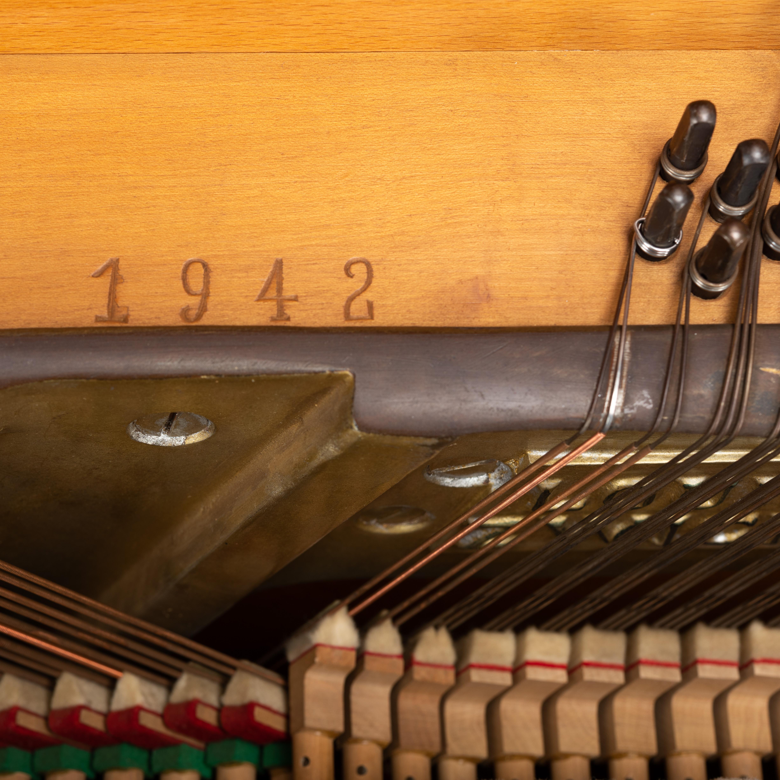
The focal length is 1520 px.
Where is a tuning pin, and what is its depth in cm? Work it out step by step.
Location: (739, 181)
Opposite edges: (718, 221), (761, 139)
Apparent size = sqrt((761 - 718)**2 + (221 - 139)**2) = 93 px
Physical size ~ 2.1 cm
Depth = focal length * physical size / apparent size = 1520 * 2.1 / 93 = 34.3 cm
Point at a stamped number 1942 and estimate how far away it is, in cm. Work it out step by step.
Location: (265, 295)
Opposite edges: (108, 292), (370, 285)
Apparent size = sqrt((370 - 108)**2 + (292 - 285)**2) = 262 px
Physical size ~ 6.0 cm
Depth = focal length * physical size / apparent size = 1520 * 6.0 / 262 = 34.8 cm
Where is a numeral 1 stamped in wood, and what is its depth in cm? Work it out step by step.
Location: (111, 301)
Opposite edges: (110, 259), (115, 321)
Apparent size = sqrt((115 - 110)**2 + (321 - 259)**2) = 62 px
Physical size ~ 1.4 cm
Depth = focal length * physical size / apparent size = 1520 * 1.4 / 62 = 34.3 cm
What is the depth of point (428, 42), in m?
0.373
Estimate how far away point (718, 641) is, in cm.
42.4
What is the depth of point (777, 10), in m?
0.373
